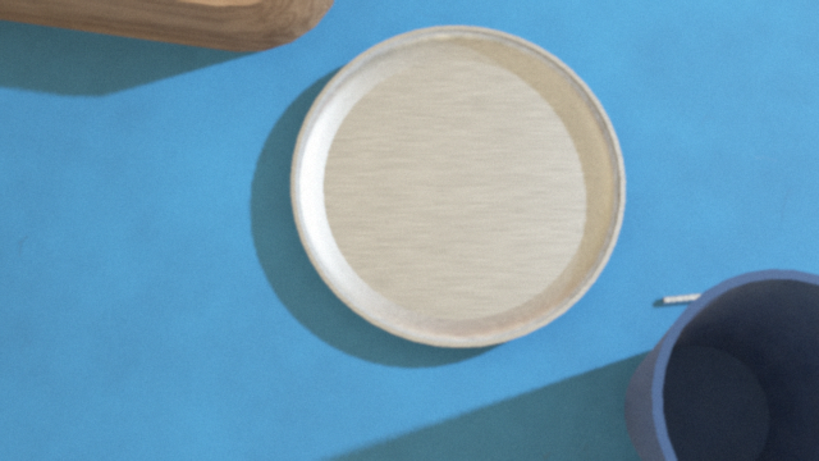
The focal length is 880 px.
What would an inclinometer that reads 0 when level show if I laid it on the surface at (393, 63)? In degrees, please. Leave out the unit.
23
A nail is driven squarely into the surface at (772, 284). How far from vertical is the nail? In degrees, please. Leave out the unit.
80
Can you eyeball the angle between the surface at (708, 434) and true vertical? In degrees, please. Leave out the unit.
90
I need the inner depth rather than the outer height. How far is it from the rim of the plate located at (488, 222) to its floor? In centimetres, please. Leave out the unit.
0.8
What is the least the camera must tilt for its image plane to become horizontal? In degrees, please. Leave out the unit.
13
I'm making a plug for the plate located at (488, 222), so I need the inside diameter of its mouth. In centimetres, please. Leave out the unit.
12.8
